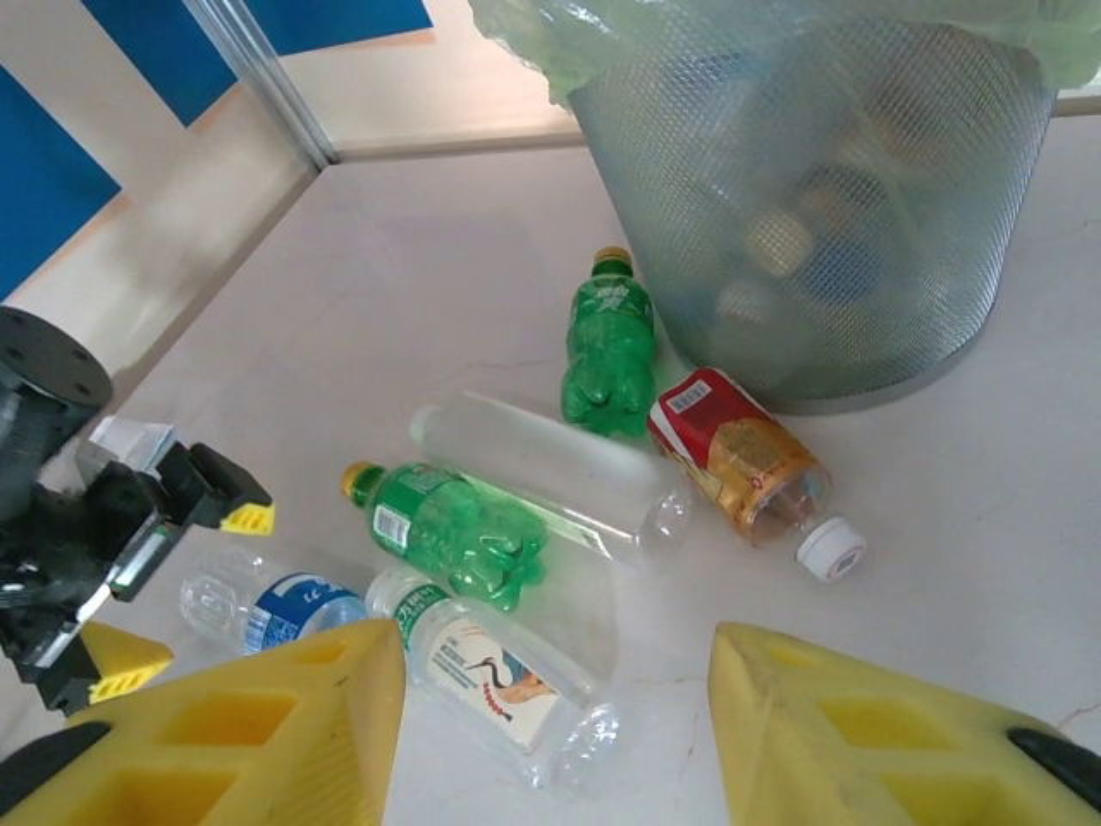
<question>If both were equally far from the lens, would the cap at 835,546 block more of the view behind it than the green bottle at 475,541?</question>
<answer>No.</answer>
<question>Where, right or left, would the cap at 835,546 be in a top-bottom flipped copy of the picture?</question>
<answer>Right.</answer>
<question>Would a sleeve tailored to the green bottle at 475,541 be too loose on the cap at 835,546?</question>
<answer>Yes.</answer>
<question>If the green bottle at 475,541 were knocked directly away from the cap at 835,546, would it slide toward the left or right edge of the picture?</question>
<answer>Left.</answer>
